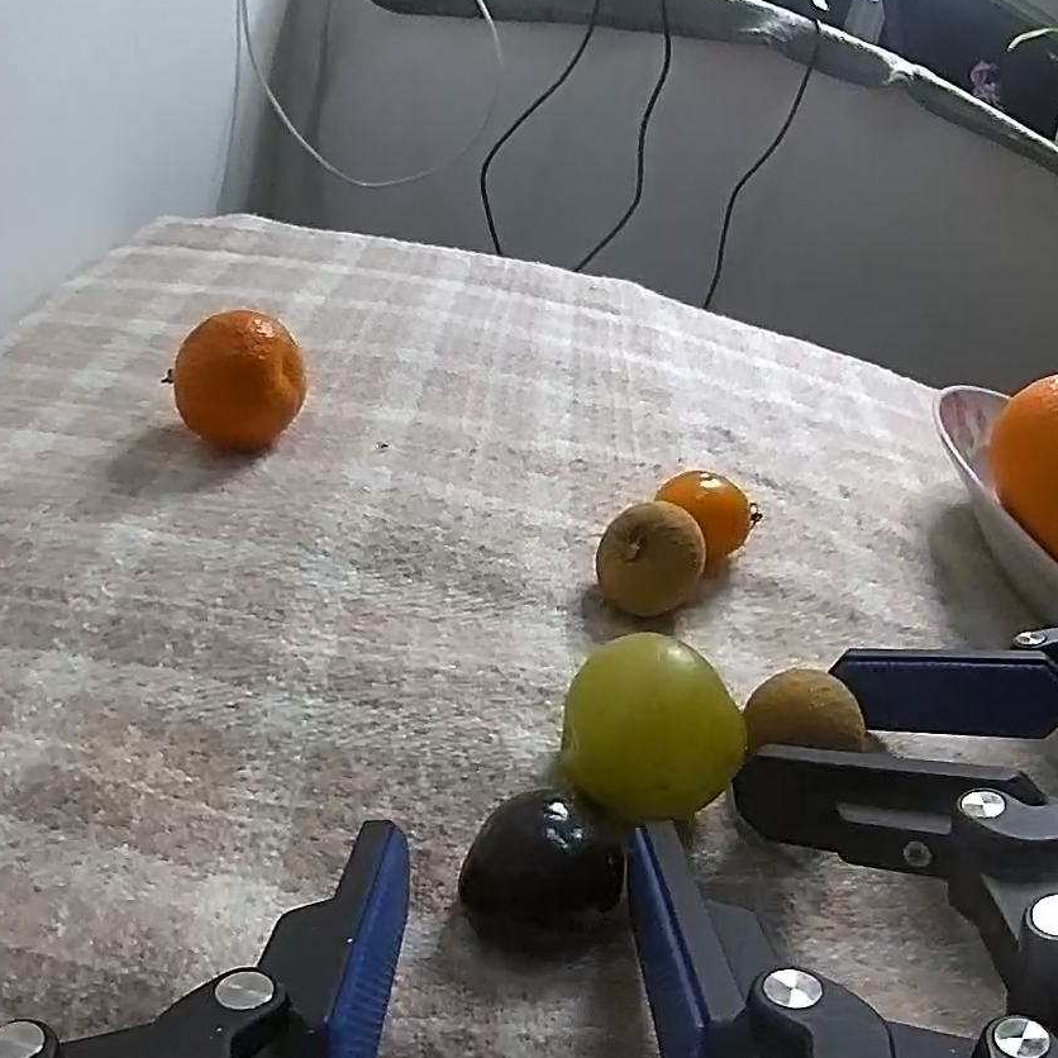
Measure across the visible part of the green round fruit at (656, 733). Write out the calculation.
Actual size ≈ 3.3 cm
Opposite edges: (572, 683), (730, 778)
Size in the image = √((730 - 572)² + (778 - 683)²) = 184 px
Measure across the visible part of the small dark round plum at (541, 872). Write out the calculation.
Actual size ≈ 2.2 cm
Opposite edges: (536, 929), (549, 789)
Size in the image = √((549 - 536)² + (929 - 789)²) = 141 px
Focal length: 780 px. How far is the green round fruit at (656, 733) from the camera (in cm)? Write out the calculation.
Distance = focal length · actual size / size in the image = 780 · 3.3 / 184 = 14.0 cm
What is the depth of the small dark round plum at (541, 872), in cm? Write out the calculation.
Distance = focal length · actual size / size in the image = 780 · 2.2 / 141 = 12.2 cm
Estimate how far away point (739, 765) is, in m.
0.136
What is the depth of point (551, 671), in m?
0.164
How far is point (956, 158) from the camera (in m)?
0.489
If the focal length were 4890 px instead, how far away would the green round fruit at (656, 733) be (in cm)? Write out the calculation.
Distance = focal length · actual size / size in the image = 4890 · 3.3 / 184 = 87.7 cm
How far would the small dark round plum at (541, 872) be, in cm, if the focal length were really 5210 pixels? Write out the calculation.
Distance = focal length · actual size / size in the image = 5210 · 2.2 / 141 = 81.3 cm
